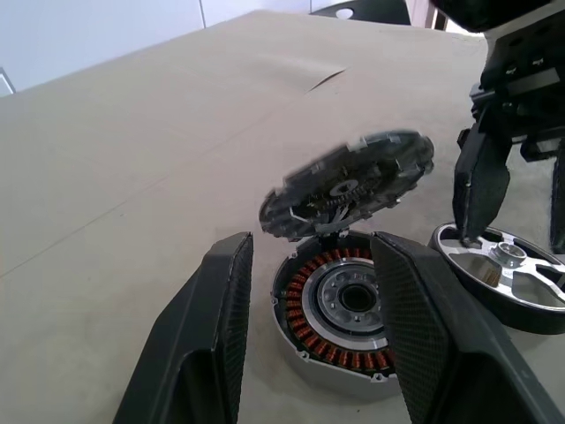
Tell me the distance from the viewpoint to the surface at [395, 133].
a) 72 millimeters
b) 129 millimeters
b)
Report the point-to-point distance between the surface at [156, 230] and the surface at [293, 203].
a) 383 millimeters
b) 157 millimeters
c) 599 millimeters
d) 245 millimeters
b)
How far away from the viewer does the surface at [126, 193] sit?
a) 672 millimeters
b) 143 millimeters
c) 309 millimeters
c)
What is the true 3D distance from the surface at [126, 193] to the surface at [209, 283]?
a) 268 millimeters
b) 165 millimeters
a)
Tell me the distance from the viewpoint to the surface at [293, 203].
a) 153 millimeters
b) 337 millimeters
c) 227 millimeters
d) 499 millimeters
a)
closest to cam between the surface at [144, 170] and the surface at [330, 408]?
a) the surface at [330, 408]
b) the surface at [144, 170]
a)
